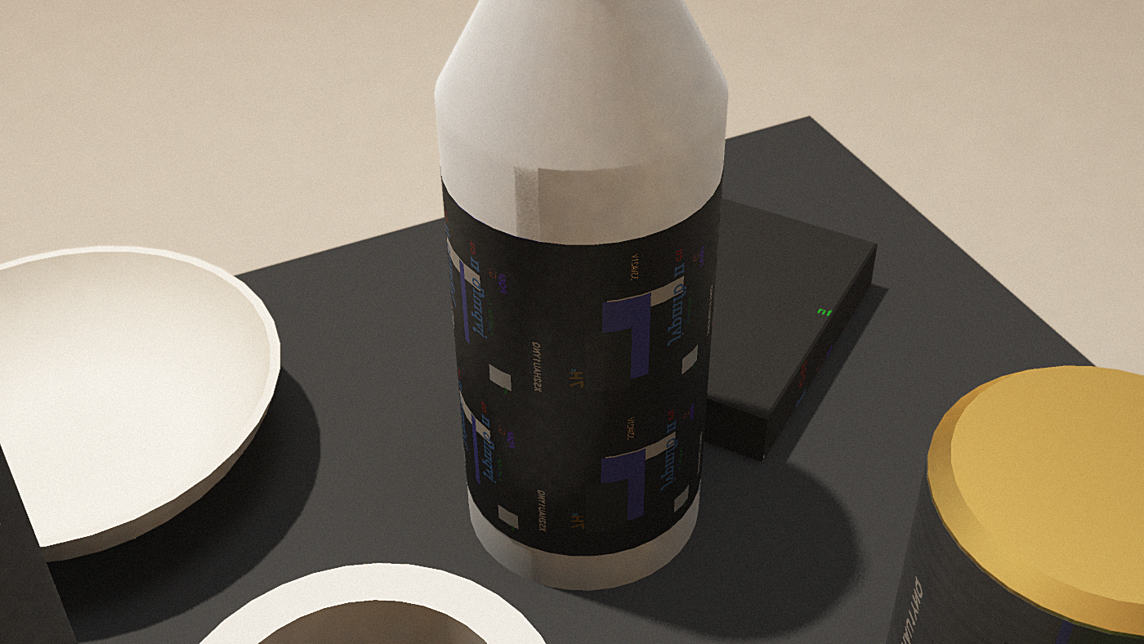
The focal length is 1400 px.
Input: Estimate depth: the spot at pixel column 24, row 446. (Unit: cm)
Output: 44
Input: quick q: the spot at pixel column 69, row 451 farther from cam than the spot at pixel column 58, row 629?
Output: yes
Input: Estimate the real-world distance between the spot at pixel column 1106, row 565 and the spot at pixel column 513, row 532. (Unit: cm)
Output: 17
